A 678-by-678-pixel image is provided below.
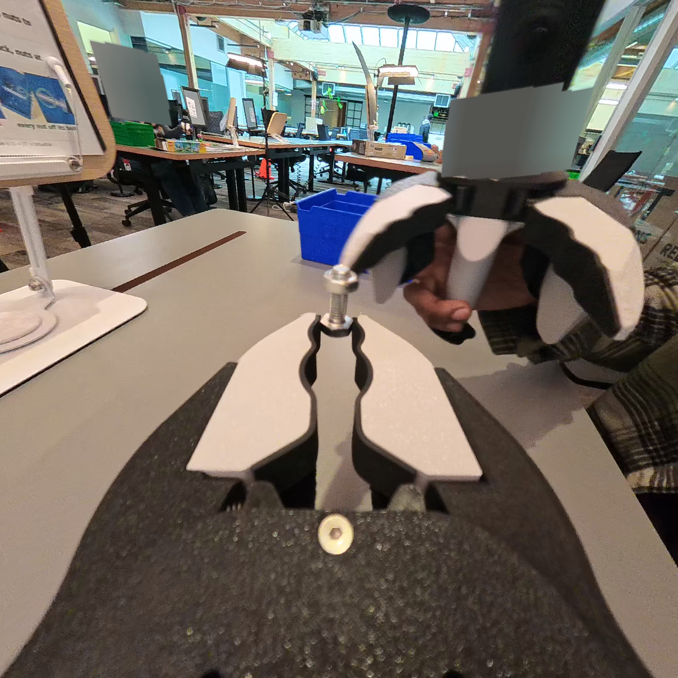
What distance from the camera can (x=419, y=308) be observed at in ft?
0.721

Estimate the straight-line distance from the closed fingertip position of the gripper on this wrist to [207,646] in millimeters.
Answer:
118

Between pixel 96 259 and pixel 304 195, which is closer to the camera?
pixel 96 259

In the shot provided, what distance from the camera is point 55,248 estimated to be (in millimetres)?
2180

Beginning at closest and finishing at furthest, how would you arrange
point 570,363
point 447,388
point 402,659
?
point 402,659 < point 447,388 < point 570,363

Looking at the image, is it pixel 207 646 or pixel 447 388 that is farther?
pixel 447 388

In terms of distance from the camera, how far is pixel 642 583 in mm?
178

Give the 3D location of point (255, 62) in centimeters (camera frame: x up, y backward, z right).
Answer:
(238.2, -244.9, -72.2)

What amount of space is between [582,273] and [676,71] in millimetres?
4968

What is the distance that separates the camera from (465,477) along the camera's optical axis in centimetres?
6.3

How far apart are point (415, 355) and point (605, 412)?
0.300m

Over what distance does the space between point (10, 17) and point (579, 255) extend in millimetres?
454

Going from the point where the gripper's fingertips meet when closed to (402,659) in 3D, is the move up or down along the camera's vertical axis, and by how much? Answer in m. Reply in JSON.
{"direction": "down", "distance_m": 0.052}

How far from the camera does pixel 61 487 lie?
18.8cm

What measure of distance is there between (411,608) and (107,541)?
0.174ft

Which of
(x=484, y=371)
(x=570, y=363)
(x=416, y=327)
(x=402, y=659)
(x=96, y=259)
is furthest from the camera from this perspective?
(x=96, y=259)

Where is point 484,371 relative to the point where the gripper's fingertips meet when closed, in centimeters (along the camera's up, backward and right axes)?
(-4.8, -19.0, 17.2)

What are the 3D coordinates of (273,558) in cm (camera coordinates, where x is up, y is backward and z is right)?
(-3.6, -4.6, -1.1)

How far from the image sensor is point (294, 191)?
4590 millimetres

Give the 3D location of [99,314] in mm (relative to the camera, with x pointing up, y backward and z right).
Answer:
(30, -339, -285)

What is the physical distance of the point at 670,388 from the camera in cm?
23.3

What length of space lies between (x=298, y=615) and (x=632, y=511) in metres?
0.300

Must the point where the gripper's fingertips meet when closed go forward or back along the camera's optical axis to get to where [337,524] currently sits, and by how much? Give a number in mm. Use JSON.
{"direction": "back", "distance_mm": 92}

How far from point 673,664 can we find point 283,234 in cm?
73.8

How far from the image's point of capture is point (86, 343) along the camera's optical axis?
296mm

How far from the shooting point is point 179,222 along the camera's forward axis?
66.4cm

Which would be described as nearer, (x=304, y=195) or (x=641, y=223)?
(x=641, y=223)
